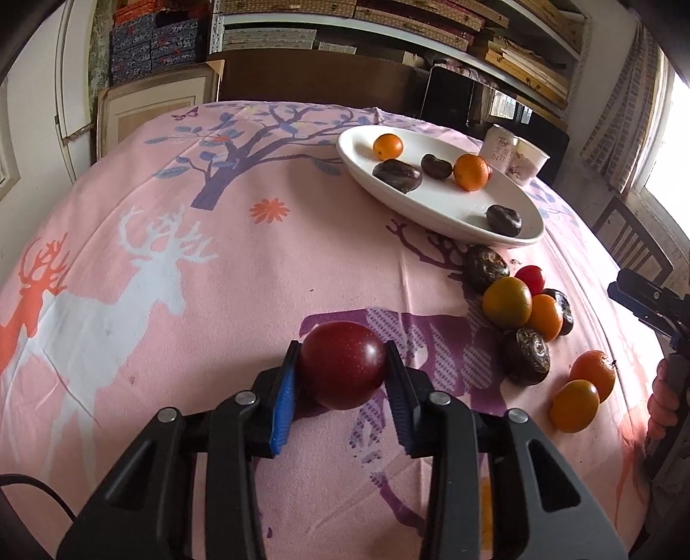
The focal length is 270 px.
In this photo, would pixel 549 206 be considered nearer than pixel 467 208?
No

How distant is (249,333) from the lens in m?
0.135

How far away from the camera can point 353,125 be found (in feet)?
1.300

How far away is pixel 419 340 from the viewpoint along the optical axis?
0.151 m

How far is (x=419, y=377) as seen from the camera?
0.088 metres

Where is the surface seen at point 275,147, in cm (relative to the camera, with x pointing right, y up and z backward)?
(-8.2, 17.0, -29.2)

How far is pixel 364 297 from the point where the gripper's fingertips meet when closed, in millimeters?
46

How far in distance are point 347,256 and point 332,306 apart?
4.4 centimetres

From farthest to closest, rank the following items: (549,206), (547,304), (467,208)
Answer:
1. (549,206)
2. (467,208)
3. (547,304)

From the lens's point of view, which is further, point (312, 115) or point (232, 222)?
point (312, 115)

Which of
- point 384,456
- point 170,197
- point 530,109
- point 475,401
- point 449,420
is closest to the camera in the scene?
point 449,420

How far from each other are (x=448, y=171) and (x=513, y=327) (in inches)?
8.59

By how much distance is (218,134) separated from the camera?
1.032 ft

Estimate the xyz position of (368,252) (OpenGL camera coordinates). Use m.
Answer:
(0.019, 0.023, -0.191)

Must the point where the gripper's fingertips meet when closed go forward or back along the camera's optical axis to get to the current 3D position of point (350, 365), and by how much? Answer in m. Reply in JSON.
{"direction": "back", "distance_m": 0.035}

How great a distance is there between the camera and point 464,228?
179mm

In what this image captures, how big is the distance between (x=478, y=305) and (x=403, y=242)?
0.251 feet

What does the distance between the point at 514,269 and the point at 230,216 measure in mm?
261

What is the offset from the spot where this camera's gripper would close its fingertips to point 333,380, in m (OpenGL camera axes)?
(-0.003, -0.002, 0.036)

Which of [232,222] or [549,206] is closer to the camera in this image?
[232,222]

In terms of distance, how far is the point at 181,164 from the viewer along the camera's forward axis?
24.1 centimetres

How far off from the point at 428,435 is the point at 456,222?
0.510 feet

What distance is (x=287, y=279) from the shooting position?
0.163m

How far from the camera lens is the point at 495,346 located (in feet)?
0.513

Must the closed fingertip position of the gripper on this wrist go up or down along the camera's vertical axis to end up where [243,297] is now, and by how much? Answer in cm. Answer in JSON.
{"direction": "up", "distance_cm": 2.7}

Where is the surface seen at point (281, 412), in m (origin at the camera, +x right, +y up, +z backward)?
(-0.019, -0.040, -0.074)
